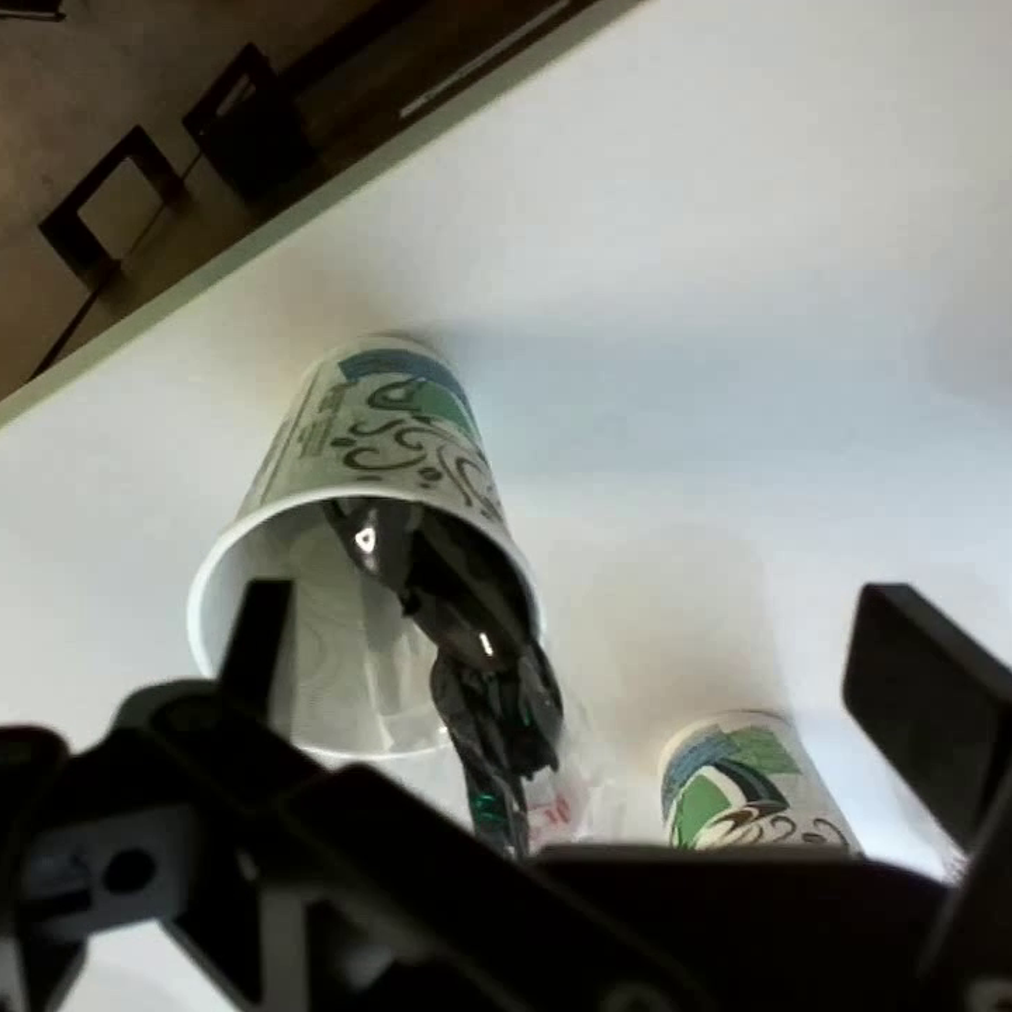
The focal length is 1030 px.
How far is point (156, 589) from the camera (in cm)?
40.1
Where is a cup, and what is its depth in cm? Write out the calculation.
Pixel: (745, 796)
Opposite edges: (658, 778), (821, 782)
Apparent span = √((821 − 658)² + (782 − 778)²) = 163 px
Actual span ≈ 6.1 cm
Depth = focal length × actual span / apparent span = 1030 × 6.1 / 163 = 38.5 cm
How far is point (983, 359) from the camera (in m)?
0.33
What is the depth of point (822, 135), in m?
0.30
